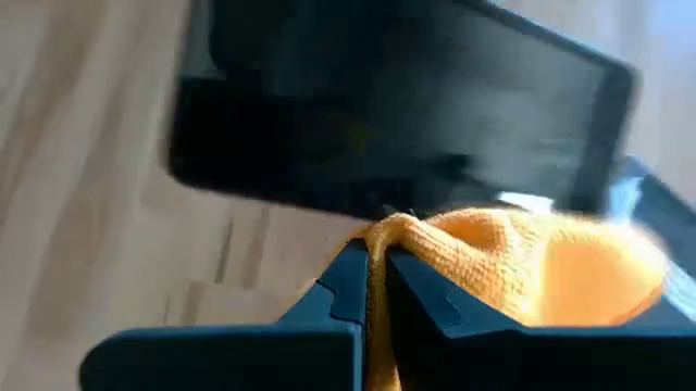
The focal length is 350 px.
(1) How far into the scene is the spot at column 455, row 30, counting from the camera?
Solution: 28.5 centimeters
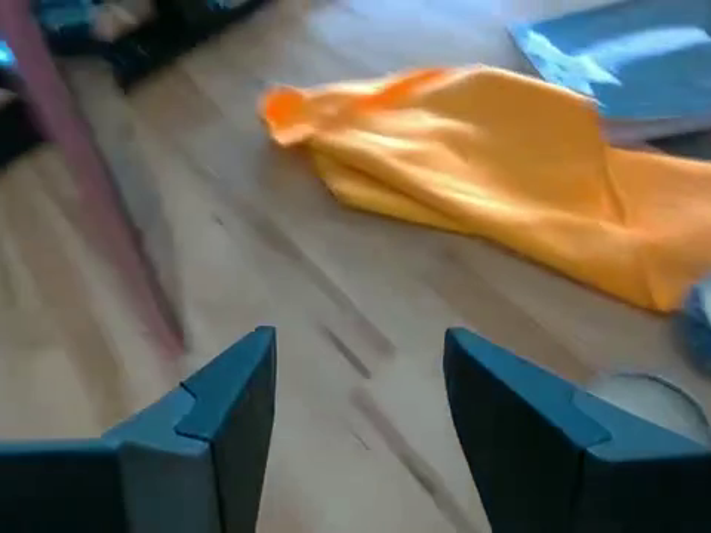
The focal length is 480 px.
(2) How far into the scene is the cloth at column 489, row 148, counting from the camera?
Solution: 35.3 centimeters
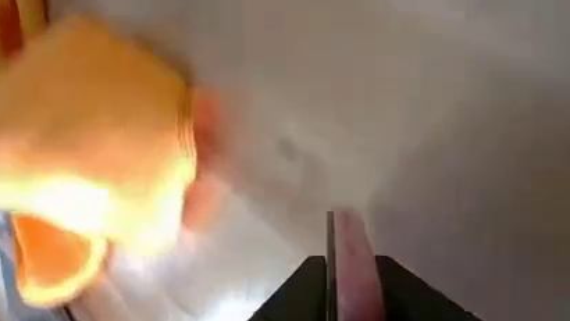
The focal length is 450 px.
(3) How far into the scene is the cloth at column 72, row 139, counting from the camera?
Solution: 18.7 centimeters
